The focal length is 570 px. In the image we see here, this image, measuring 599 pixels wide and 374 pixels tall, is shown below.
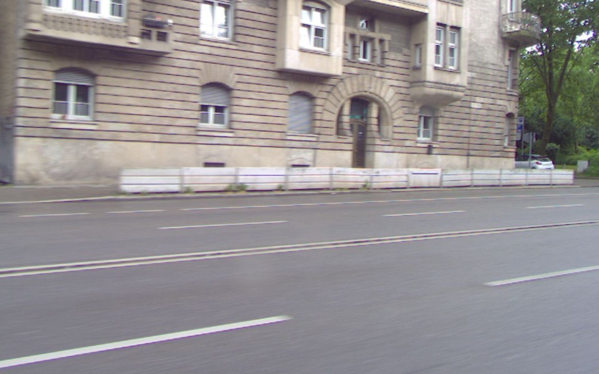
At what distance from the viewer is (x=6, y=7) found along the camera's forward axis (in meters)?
18.4

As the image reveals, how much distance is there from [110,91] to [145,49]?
1995mm

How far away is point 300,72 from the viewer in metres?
24.2

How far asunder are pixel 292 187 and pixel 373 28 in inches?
399

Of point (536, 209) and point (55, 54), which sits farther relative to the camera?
point (55, 54)

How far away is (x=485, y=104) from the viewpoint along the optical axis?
32556 mm

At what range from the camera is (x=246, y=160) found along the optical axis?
22.9 m

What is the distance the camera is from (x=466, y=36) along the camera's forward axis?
31224 millimetres

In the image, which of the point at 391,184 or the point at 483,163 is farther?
the point at 483,163

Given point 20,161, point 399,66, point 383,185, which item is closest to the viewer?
point 20,161

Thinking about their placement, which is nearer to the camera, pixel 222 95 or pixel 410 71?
pixel 222 95

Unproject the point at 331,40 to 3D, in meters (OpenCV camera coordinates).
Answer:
(1.29, -5.95, 24.28)

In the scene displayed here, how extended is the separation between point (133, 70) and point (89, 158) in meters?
3.37

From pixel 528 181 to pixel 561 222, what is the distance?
1817cm

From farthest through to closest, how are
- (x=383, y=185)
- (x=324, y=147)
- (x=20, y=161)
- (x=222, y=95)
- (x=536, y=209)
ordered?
(x=324, y=147) > (x=383, y=185) > (x=222, y=95) > (x=20, y=161) > (x=536, y=209)

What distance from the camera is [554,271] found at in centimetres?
771

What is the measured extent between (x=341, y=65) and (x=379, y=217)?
1429cm

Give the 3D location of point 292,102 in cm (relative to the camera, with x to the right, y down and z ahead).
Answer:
(-33, -351, 2446)

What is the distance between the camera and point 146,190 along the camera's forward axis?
16.9 m

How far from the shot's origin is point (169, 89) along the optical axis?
20.3m

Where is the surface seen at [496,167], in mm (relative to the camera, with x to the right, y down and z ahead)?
(9150, -969, 28836)

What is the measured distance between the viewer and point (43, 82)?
17419mm

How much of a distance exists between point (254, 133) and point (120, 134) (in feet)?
18.9
